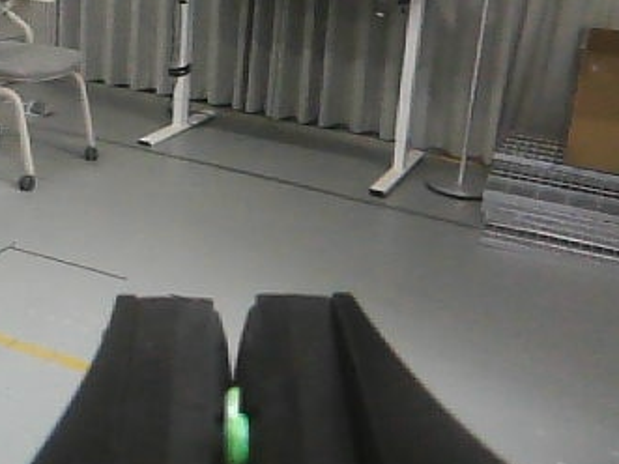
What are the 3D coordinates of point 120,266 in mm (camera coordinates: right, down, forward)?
(-553, 103, 2710)

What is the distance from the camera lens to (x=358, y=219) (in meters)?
3.295

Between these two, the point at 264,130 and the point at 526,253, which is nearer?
the point at 526,253

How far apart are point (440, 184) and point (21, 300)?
6.107 feet

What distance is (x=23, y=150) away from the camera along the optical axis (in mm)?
3195

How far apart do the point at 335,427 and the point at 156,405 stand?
19 mm

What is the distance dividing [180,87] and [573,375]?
2.234 metres

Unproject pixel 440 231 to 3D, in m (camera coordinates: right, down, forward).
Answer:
(0.452, -0.007, 3.286)

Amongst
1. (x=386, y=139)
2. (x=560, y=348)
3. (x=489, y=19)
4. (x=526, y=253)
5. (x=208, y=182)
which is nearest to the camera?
(x=560, y=348)

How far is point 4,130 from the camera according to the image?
12.622ft

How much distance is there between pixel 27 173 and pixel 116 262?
70.7cm

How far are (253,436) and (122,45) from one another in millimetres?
4672

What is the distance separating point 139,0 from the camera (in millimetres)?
4462

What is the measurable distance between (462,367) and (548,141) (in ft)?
5.756

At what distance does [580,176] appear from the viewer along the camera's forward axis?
3.454m

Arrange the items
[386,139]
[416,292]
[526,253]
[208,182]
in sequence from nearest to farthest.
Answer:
[416,292]
[526,253]
[208,182]
[386,139]

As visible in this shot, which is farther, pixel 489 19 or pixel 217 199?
pixel 489 19

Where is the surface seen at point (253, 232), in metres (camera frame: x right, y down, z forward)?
(-0.185, 0.004, 3.073)

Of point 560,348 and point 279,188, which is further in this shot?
point 279,188

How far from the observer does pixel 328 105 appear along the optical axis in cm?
425.4

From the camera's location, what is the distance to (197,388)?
10.3 centimetres

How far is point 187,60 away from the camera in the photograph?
4004 mm

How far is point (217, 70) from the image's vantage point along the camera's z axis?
14.500ft
